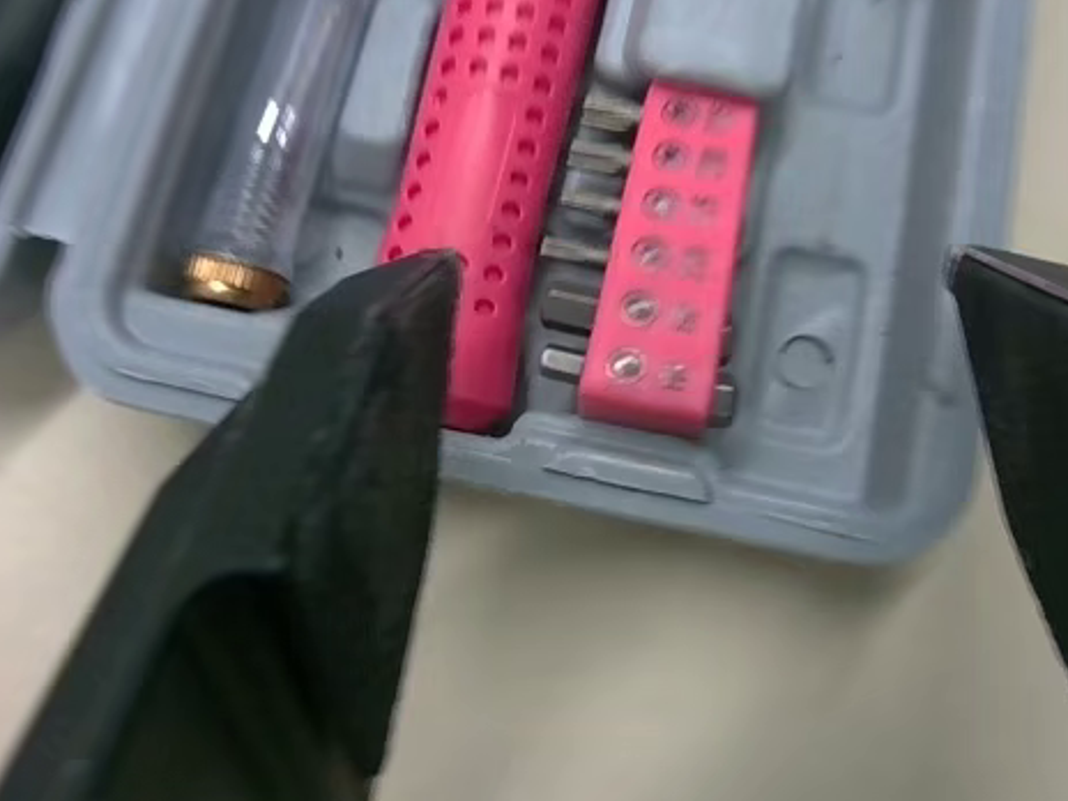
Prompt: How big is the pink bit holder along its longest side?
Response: approximately 1.9 in

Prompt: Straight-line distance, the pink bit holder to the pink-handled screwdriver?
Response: approximately 1.3 in

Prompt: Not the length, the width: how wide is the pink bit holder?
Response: approximately 0.7 in

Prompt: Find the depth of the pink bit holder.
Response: approximately 4.8 in

